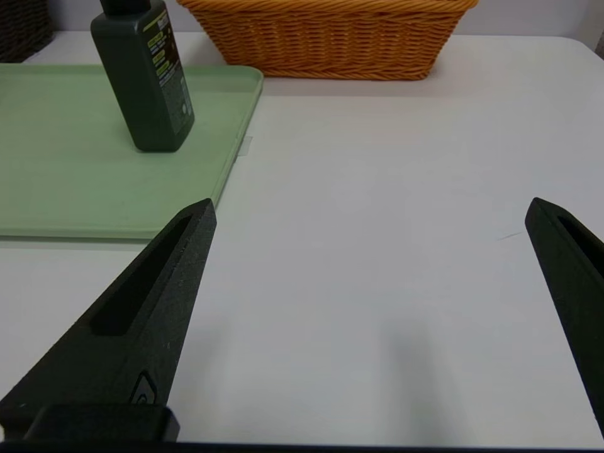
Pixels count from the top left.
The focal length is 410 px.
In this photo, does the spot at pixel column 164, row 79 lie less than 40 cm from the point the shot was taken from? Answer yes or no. Yes.
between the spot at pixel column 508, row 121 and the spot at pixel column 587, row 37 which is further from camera Of the spot at pixel column 508, row 121 and the spot at pixel column 587, row 37, the camera is farther from the spot at pixel column 587, row 37.
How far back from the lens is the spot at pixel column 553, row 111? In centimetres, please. Seen from the camera, the spot at pixel column 553, row 111 lies at a depth of 38.3 cm.
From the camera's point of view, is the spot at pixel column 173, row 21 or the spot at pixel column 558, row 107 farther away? Comparing the spot at pixel column 173, row 21 and the spot at pixel column 558, row 107, the more distant object is the spot at pixel column 173, row 21.
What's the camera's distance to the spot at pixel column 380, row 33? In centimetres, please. The spot at pixel column 380, row 33 has a depth from the camera of 39.9 cm.
